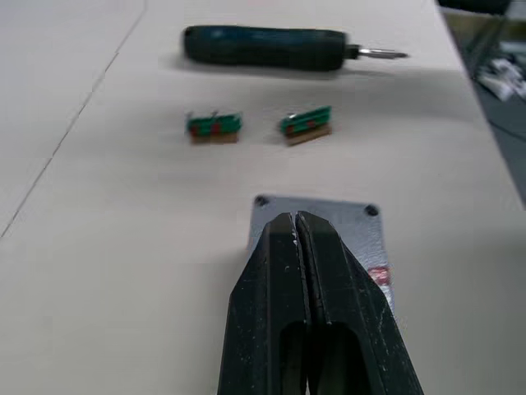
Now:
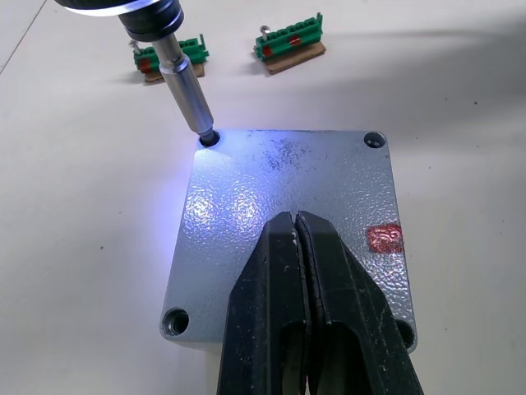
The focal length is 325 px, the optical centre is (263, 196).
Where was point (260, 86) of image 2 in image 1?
[281, 155]
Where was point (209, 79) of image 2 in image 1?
[240, 145]
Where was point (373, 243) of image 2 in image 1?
hidden
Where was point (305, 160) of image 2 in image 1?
hidden
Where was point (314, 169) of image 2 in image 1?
hidden
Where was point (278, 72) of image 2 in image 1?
[295, 144]
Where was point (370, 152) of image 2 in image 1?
[368, 218]
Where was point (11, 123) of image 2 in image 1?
[83, 165]
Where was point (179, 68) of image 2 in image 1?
moved
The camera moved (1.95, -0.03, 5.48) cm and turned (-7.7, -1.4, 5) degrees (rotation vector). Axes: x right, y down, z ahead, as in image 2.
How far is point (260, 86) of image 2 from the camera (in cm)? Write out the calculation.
Match in image 1: (281, 155)
Lens distortion: small
Without the rotation = (281, 155) rotated by (7.7, 1.4, -5) degrees = (284, 108)
Parallax in x = 284 − 260 = 24 px
Pixels from centre = 284 − 263 = 21 px
Depth = (focal length × move right − pixels from centre × move ahead) ÷ parallax = (325 × 1.95 − 21 × 5.48) ÷ 24 = (633.75 − 115.08) ÷ 24 = 518.67 ÷ 24 = 21.6 cm
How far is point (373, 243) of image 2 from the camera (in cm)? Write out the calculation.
Match in image 1: hidden, so can't triangulate
Depth ≈ 10.0 cm
